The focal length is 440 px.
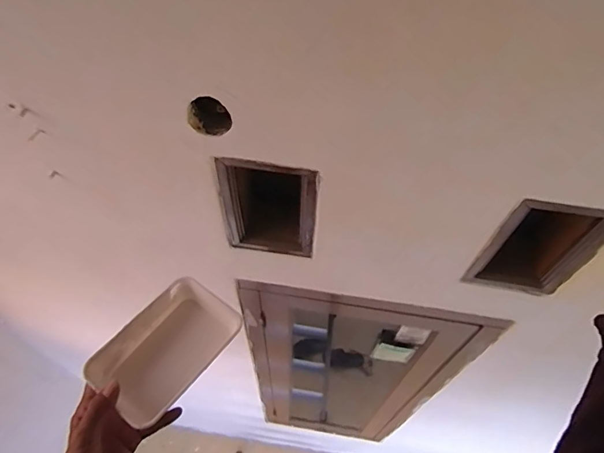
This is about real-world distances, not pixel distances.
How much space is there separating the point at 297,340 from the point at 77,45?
2318mm

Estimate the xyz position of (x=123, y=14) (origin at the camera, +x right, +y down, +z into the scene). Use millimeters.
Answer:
(-270, -321, 661)

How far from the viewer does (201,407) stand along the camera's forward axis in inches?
99.22

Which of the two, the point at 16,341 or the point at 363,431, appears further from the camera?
the point at 363,431

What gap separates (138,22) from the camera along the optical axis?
67.4cm

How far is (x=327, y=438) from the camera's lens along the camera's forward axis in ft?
8.705

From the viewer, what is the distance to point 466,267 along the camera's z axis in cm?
77.2

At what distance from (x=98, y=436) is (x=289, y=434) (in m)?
2.453

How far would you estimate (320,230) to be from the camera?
755mm

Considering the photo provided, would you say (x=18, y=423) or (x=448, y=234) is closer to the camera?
(x=448, y=234)

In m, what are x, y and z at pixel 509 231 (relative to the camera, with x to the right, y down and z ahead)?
(0.320, 0.008, 0.672)

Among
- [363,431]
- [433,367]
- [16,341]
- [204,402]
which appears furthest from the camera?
[204,402]

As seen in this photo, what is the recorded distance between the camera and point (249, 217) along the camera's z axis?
0.882m

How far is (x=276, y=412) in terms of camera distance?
2.099 m

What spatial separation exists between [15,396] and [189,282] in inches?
51.88

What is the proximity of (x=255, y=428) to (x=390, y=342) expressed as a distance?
183.1 centimetres

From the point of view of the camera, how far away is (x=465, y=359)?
1.116 m

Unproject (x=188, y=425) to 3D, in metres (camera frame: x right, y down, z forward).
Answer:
(-0.675, 1.183, 2.599)

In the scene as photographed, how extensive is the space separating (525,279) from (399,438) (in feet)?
7.163

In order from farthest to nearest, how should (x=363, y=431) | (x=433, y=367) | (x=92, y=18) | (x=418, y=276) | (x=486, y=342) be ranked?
(x=363, y=431) > (x=433, y=367) > (x=486, y=342) > (x=418, y=276) > (x=92, y=18)

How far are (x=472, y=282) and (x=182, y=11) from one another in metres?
0.671

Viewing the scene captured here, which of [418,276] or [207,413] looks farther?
[207,413]

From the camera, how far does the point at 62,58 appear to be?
70.7cm
